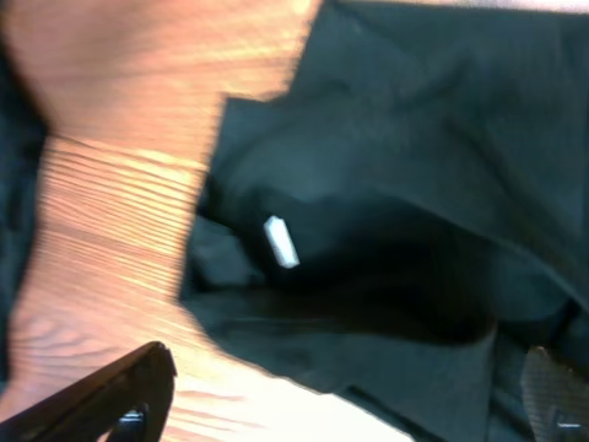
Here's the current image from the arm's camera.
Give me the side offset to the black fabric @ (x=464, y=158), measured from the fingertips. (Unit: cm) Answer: right by 6.2
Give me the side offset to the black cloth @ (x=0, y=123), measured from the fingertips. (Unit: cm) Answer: left by 26.5
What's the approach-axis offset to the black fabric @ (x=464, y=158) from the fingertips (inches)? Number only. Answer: 5.4
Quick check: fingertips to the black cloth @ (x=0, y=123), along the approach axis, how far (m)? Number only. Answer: 0.229
